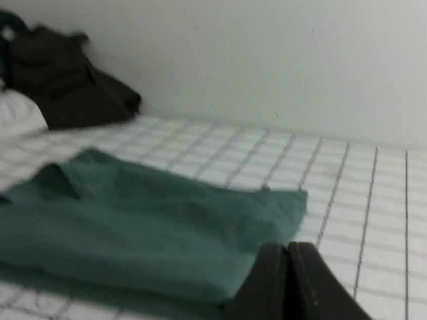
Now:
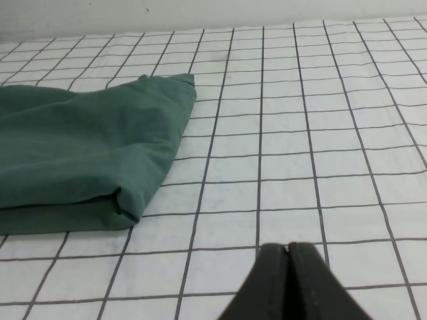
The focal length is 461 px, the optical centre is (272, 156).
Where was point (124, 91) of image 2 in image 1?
[249, 200]
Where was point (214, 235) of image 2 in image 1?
out of view
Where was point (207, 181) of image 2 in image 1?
hidden
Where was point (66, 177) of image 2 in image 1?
[191, 280]
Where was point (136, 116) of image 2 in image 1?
[252, 223]
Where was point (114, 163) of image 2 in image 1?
[231, 274]
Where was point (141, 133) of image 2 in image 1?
[253, 241]
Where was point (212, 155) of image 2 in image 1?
hidden
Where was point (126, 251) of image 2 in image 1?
out of view
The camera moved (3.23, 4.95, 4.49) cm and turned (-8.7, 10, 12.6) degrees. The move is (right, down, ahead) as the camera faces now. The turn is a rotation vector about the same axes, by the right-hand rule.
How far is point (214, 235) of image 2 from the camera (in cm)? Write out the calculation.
Match in image 1: out of view, so can't triangulate
Depth by eye ≈ 33.7 cm
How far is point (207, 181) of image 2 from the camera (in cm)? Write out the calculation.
Match in image 1: hidden, so can't triangulate
Depth by eye ≈ 39.2 cm
